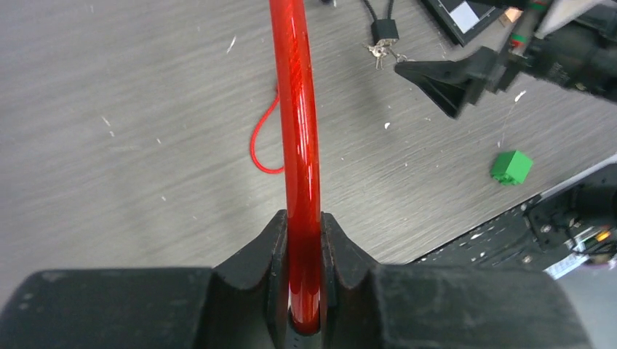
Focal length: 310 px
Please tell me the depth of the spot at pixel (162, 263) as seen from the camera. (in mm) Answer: about 389 millimeters
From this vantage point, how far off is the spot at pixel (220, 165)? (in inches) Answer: about 16.1 inches
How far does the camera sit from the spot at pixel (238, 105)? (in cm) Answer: about 41.8 centimeters
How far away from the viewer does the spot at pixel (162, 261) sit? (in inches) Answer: about 15.3 inches
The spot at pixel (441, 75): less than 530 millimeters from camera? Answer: yes
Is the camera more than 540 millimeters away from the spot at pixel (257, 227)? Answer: no
